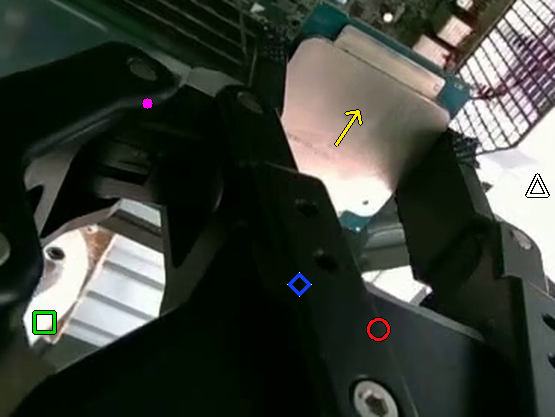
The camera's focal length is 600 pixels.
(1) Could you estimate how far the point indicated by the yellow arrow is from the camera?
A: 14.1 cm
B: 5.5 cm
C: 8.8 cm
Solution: A
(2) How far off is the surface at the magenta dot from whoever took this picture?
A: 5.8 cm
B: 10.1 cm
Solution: B
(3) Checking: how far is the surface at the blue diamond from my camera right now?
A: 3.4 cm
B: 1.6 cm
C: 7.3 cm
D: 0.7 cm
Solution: C
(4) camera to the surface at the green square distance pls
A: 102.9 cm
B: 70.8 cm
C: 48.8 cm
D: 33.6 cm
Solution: C
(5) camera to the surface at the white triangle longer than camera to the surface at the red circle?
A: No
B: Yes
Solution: B
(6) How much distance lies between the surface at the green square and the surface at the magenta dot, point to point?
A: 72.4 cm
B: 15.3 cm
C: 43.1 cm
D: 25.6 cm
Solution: C
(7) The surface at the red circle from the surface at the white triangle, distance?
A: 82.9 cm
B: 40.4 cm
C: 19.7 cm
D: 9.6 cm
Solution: B
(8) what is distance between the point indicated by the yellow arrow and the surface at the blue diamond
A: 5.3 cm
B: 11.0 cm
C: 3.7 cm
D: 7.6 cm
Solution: D
